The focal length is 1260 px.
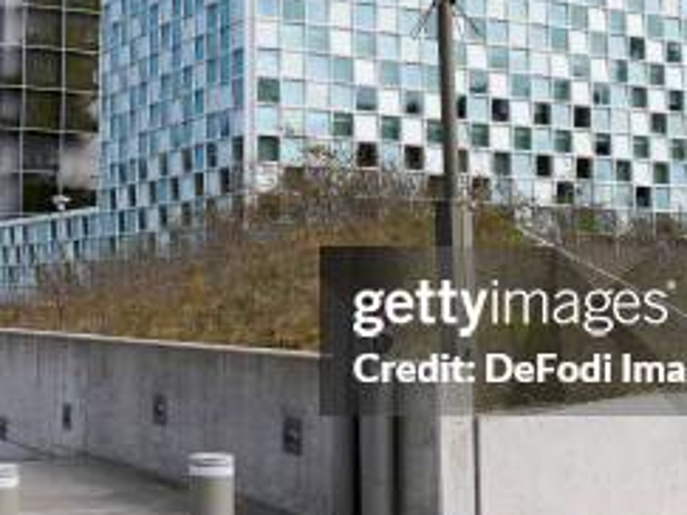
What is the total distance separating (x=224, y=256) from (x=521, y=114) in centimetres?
3552

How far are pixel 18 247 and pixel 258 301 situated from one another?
99.4 feet

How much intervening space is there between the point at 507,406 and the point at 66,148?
54.7 metres

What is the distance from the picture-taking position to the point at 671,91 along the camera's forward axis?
59383 millimetres

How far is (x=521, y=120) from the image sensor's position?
5387 centimetres

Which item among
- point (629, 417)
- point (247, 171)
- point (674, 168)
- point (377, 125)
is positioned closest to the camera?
point (629, 417)

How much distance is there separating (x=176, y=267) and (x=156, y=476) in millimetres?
7867

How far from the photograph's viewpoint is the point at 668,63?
59.3 m

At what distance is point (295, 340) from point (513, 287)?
2.73 metres

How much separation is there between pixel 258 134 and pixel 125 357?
32395mm

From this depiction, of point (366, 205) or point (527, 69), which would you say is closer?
point (366, 205)

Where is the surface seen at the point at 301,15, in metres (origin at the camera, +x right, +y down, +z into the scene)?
(-1.58, -9.20, 47.73)

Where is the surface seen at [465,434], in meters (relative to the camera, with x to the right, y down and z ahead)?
(0.91, 1.35, 10.12)

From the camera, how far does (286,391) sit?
1180 centimetres

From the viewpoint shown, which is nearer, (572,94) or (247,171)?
(247,171)

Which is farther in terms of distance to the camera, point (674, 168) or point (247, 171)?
point (674, 168)

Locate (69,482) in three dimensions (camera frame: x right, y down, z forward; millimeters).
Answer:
(-2945, 2418, 13552)

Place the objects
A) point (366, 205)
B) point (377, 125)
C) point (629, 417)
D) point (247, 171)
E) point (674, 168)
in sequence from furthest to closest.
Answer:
point (674, 168) > point (377, 125) > point (247, 171) > point (366, 205) > point (629, 417)

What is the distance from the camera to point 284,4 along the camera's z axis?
155ft

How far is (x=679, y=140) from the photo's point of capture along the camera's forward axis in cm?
5954

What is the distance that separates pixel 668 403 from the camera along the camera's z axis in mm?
11687

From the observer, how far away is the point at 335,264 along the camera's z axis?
35.5 ft

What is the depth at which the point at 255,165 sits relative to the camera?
125ft
